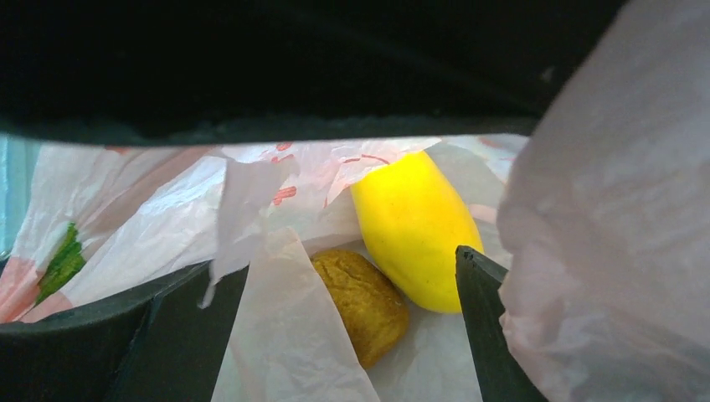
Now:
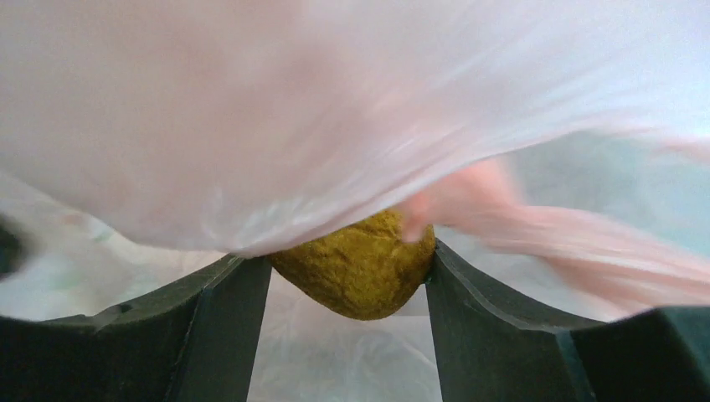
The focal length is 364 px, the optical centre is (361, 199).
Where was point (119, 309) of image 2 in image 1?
on the gripper
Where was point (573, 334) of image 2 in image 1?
on the gripper
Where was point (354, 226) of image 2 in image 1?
moved
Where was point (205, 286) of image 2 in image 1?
on the gripper
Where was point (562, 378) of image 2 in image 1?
on the gripper
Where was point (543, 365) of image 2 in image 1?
on the gripper
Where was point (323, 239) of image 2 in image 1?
moved
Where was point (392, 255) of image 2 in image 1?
moved
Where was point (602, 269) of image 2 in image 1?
out of view
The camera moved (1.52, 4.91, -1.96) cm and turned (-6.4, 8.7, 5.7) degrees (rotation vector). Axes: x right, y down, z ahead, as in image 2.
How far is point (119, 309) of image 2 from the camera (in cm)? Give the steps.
Match in image 1: it moves with the camera, so can't triangulate
Depth by eye: about 7.6 cm
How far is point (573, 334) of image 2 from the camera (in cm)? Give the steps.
Match in image 1: it moves with the camera, so can't triangulate
Depth by eye: about 4.5 cm
